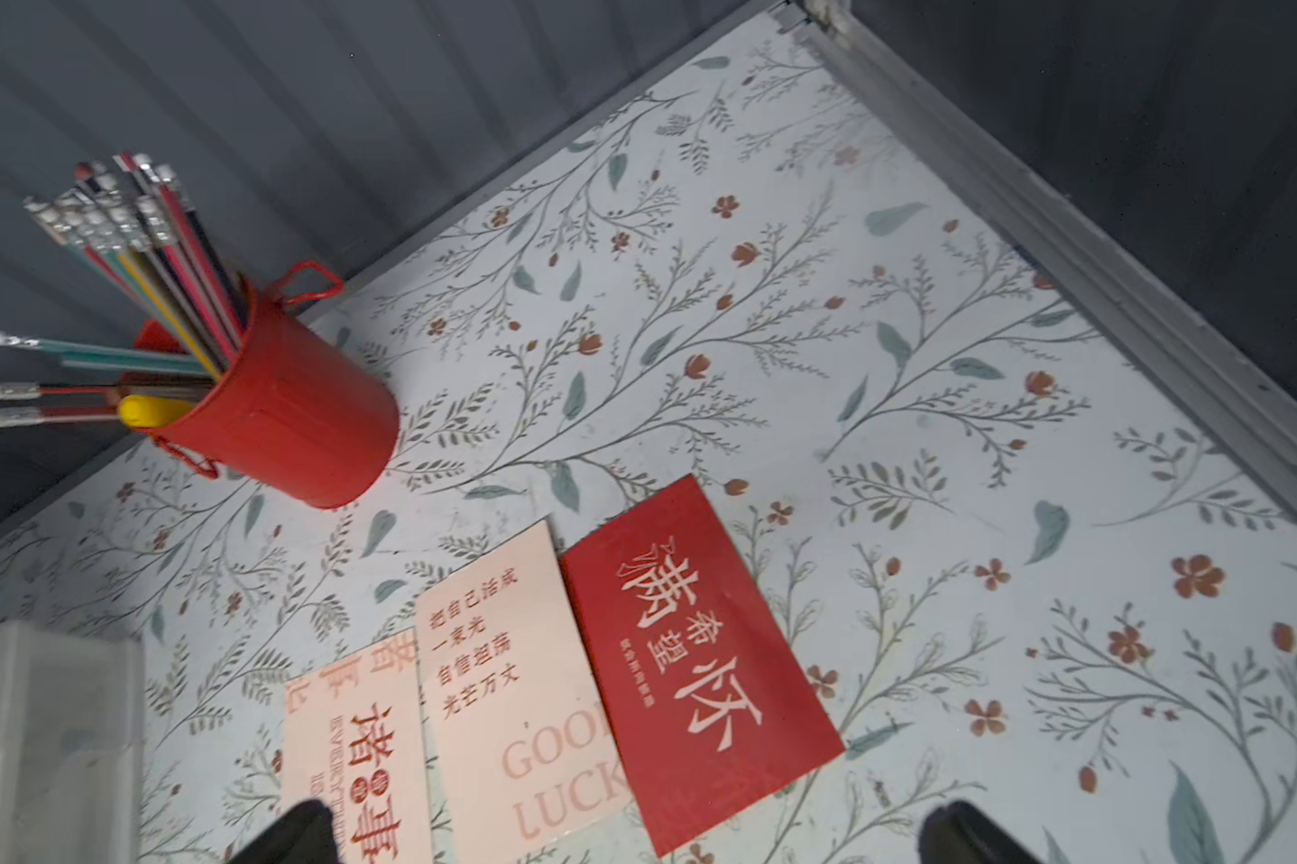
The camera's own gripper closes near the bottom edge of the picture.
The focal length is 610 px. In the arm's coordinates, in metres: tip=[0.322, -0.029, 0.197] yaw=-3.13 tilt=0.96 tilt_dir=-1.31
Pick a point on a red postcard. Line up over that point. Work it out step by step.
Red postcard: at (722, 728)
Spot straight below the gripper: (791, 823)
Error right in the picture ≈ -0.027 m
Error up in the picture ≈ 0.034 m
Picture right, in the arm's axes = (cos(yaw), sin(yaw)) = (cos(-3.13), sin(-3.13)) = (-1.000, -0.012)
Picture up, in the arm's axes = (-sin(yaw), cos(yaw)) = (0.012, -1.000)
Move = error right * picture right + error up * picture up = -0.027 * (-1.000, -0.012) + 0.034 * (0.012, -1.000) = (0.027, -0.034) m
Target = tip + move = (0.322, -0.029) + (0.027, -0.034) = (0.349, -0.063) m
Distance to move = sqrt(0.027^2 + (-0.034)^2) = 0.043 m
Lined up before moving (within 0.02 m)? 0.043 >= 0.02, so no
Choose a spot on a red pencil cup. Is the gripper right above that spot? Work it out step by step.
Red pencil cup: at (296, 419)
Spot straight below the gripper: (791, 823)
Error right in the picture ≈ -0.245 m
Error up in the picture ≈ 0.187 m
Picture right, in the arm's axes = (cos(yaw), sin(yaw)) = (cos(-3.13), sin(-3.13)) = (-1.000, -0.012)
Picture up, in the arm's axes = (-sin(yaw), cos(yaw)) = (0.012, -1.000)
Move = error right * picture right + error up * picture up = -0.245 * (-1.000, -0.012) + 0.187 * (0.012, -1.000) = (0.247, -0.184) m
Target = tip + move = (0.322, -0.029) + (0.247, -0.184) = (0.569, -0.213) m
Distance to move = sqrt(0.247^2 + (-0.184)^2) = 0.308 m
Lined up (within 0.02 m)? 0.308 >= 0.02, so no
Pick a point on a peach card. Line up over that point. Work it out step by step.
Peach card: at (530, 765)
Spot straight below the gripper: (791, 823)
Error right in the picture ≈ -0.123 m
Error up in the picture ≈ 0.022 m
Picture right, in the arm's axes = (cos(yaw), sin(yaw)) = (cos(-3.13), sin(-3.13)) = (-1.000, -0.012)
Picture up, in the arm's axes = (-sin(yaw), cos(yaw)) = (0.012, -1.000)
Move = error right * picture right + error up * picture up = -0.123 * (-1.000, -0.012) + 0.022 * (0.012, -1.000) = (0.123, -0.021) m
Target = tip + move = (0.322, -0.029) + (0.123, -0.021) = (0.445, -0.050) m
Distance to move = sqrt(0.123^2 + (-0.021)^2) = 0.125 m
Lined up before moving (within 0.02 m)? 0.125 >= 0.02, so no
